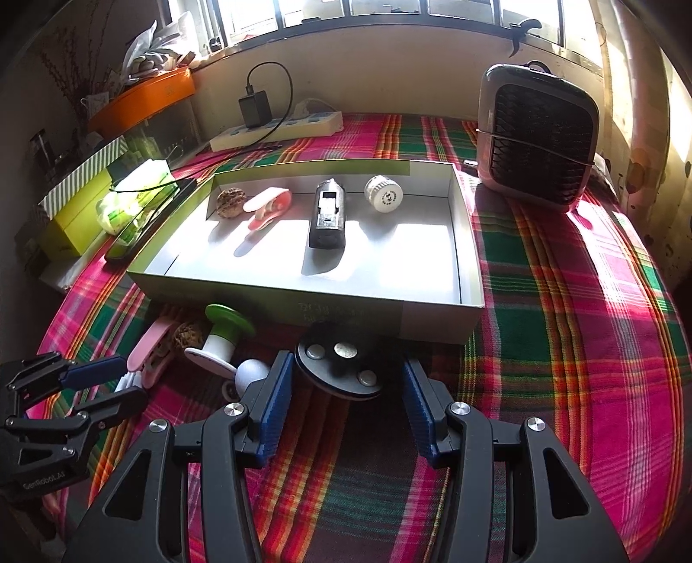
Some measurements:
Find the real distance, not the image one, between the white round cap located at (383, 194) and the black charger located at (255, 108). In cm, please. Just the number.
35.5
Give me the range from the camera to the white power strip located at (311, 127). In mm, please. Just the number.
362
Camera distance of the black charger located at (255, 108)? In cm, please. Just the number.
37.2
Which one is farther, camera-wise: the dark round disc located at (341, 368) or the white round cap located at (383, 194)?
white round cap
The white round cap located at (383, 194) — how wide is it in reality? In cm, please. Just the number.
3.2
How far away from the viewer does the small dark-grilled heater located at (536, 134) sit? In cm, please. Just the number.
15.0
